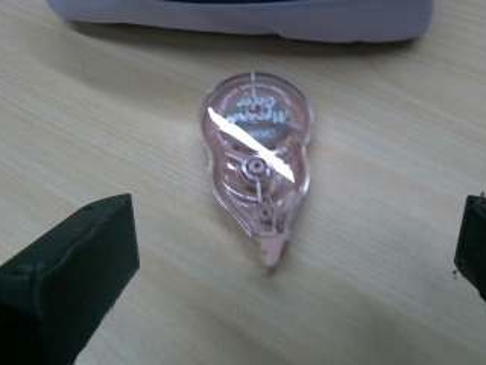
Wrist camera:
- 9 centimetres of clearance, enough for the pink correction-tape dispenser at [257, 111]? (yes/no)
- yes
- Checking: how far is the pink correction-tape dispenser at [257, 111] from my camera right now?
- approx. 16.4 centimetres
